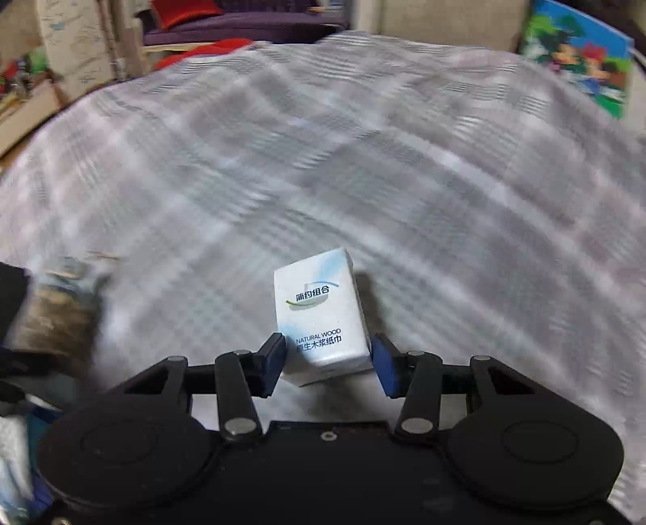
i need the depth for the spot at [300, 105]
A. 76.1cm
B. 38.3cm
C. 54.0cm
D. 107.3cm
B

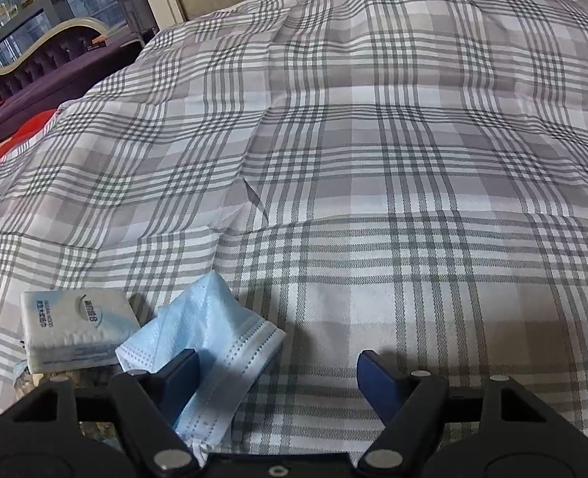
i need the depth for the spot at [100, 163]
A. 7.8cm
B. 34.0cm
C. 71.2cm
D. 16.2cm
B

